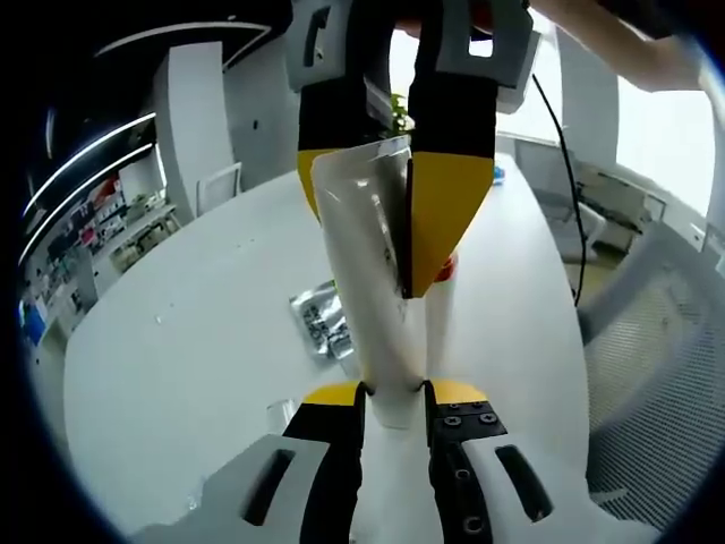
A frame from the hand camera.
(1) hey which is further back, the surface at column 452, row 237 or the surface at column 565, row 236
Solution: the surface at column 565, row 236
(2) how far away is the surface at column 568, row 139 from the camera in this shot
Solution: about 1404 millimetres
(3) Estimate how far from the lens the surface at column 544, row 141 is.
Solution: about 1553 millimetres
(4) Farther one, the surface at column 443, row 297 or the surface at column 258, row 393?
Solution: the surface at column 258, row 393
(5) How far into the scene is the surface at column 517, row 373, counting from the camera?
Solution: about 187 millimetres
